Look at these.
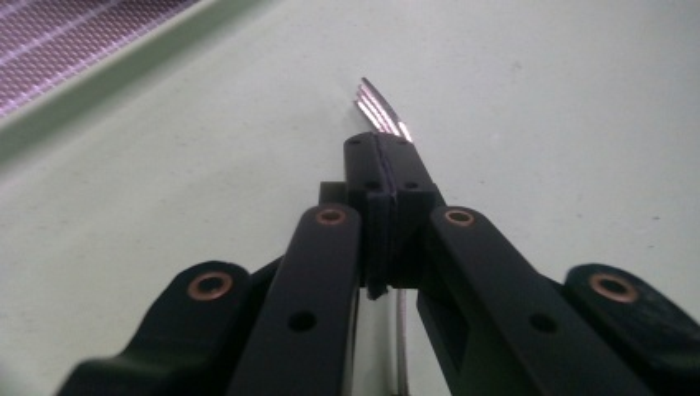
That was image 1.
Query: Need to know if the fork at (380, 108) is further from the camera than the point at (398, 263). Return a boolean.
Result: true
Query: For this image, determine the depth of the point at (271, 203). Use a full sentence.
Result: As far as I can tell, the point at (271, 203) is 118 millimetres from the camera.
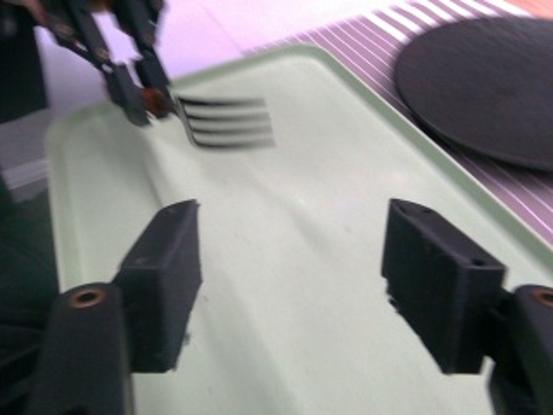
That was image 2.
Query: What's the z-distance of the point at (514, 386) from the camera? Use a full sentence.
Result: The point at (514, 386) appears at a camera distance of 66 millimetres.
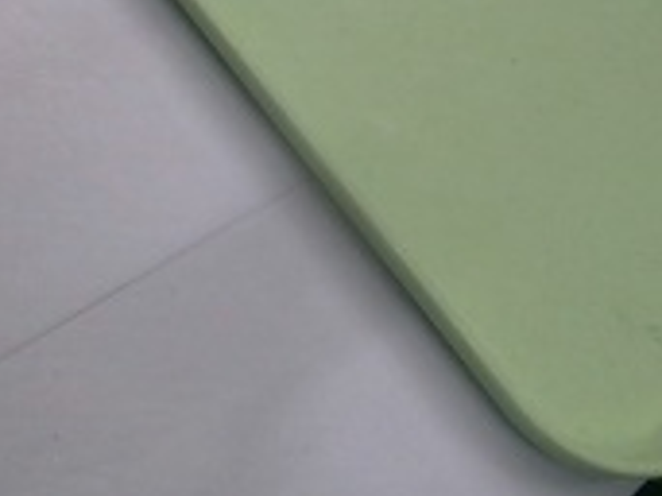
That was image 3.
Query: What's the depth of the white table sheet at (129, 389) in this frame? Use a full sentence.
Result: As far as I can tell, the white table sheet at (129, 389) is 179 millimetres from the camera.
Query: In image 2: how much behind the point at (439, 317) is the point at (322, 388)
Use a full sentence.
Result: Subtracting the depth of the point at (439, 317) from that of the point at (322, 388) gives 106 millimetres.
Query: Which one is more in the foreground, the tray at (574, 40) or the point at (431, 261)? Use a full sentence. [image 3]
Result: Of the tray at (574, 40) and the point at (431, 261), the shallower in depth is the point at (431, 261).
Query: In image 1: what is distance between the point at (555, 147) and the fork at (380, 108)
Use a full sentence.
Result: The direct distance between the point at (555, 147) and the fork at (380, 108) works out to 85 millimetres.
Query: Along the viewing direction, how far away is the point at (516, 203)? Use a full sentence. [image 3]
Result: The point at (516, 203) sits 223 millimetres from the camera.
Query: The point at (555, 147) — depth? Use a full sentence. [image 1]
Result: The point at (555, 147) lies at roughly 159 millimetres from the camera.
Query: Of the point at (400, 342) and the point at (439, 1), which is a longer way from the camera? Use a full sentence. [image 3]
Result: Between the point at (400, 342) and the point at (439, 1), the greater distance from the camera belongs to the point at (439, 1).
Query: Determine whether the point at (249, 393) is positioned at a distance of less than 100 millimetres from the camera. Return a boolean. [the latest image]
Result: false
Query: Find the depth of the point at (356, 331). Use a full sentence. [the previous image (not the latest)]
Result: Looking through the camera, the point at (356, 331) is about 204 millimetres away.
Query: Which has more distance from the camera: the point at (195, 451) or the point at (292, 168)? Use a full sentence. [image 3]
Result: Between the point at (292, 168) and the point at (195, 451), the more distant from the lens is the point at (292, 168).
